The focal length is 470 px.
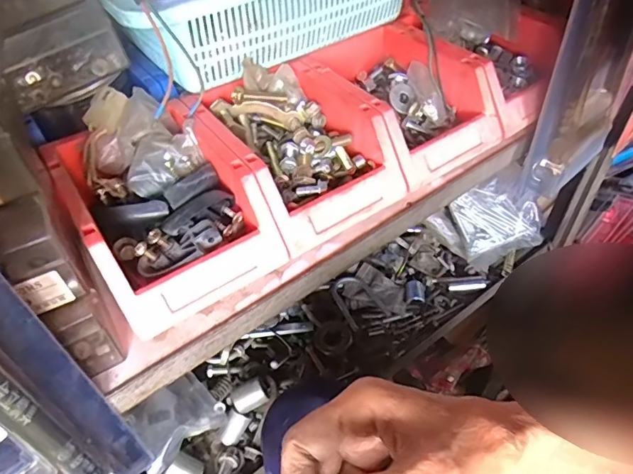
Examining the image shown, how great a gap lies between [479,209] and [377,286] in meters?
0.193

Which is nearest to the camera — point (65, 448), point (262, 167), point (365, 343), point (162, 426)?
point (65, 448)

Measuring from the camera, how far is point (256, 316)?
1.040 ft

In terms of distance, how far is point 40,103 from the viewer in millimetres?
336

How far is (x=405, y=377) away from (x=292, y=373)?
0.978 feet

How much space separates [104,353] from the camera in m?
0.275

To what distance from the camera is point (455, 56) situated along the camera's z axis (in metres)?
0.393

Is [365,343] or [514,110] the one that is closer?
[514,110]

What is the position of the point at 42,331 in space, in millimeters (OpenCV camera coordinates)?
(-128, 44, 217)

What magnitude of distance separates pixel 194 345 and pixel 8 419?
0.108m

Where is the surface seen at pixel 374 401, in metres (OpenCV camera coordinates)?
(0.028, 0.080, 0.225)

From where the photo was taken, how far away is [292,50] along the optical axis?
38.6cm

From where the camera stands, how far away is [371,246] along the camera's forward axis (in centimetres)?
36.4

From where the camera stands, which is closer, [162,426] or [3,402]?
[3,402]

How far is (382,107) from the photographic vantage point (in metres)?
0.341

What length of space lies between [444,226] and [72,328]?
522 mm

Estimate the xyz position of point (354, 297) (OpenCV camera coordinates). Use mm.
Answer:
(50, 80, 618)

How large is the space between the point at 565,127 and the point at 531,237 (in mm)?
303

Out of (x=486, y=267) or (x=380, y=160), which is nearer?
(x=380, y=160)

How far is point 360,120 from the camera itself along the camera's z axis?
13.68 inches

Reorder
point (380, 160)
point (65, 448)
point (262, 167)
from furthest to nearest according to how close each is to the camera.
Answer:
point (380, 160) > point (262, 167) > point (65, 448)

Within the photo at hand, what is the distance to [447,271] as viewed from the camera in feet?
2.157

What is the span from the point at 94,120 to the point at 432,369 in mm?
682
